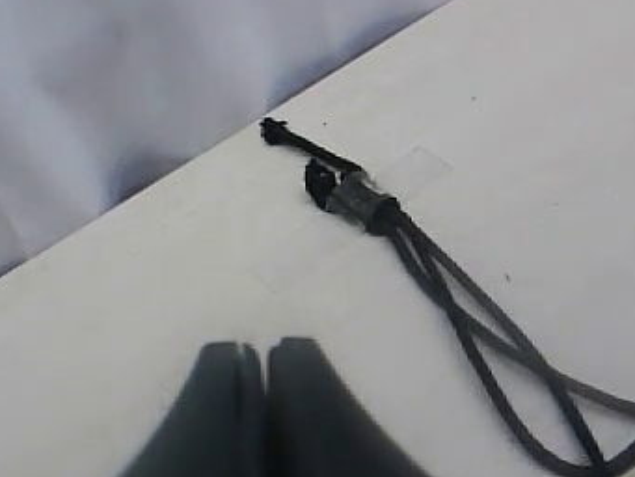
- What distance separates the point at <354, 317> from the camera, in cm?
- From the viewpoint of this photo, the point at <354, 317> is 51.5 cm away.
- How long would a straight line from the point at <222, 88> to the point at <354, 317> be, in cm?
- As the crow flies, the point at <222, 88> to the point at <354, 317> is 19.3 cm.
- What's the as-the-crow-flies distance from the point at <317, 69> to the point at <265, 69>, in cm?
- The actual distance between the point at <317, 69> and the point at <265, 69> is close to 5.0 cm.
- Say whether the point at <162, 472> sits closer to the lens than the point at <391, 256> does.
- yes
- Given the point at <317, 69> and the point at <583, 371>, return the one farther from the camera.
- Depth comparison of the point at <317, 69> and the point at <583, 371>: the farther is the point at <317, 69>.
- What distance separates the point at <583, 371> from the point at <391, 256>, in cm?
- The distance separating the point at <583, 371> and the point at <391, 256> is roughly 12.5 cm.
